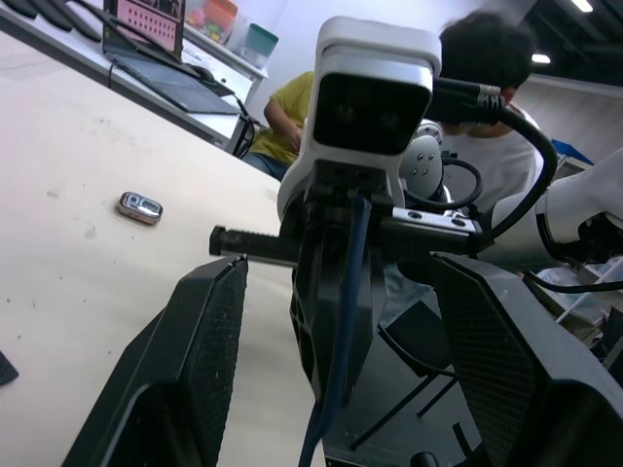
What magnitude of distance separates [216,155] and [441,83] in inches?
22.45

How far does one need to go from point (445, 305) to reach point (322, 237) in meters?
0.067

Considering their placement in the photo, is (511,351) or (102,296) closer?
(511,351)

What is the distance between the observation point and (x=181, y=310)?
0.068m

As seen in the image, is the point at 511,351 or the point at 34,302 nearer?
the point at 511,351

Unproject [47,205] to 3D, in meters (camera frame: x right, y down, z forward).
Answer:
(-0.210, -0.023, 0.306)

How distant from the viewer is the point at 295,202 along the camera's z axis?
7.17 inches

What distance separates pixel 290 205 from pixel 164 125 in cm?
53.1

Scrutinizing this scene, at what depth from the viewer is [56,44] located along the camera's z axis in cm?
77.0

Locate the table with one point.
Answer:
(195, 175)

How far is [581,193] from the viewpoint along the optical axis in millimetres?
243

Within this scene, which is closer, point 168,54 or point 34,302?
point 34,302

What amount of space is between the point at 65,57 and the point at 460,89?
89.8cm

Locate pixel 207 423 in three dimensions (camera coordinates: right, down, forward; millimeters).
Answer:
(-17, 33, 66)

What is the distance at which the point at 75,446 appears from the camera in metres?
0.051

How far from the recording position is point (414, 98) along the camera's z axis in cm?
13.8

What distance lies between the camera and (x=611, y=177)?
0.230 meters

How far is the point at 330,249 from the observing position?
0.145 metres
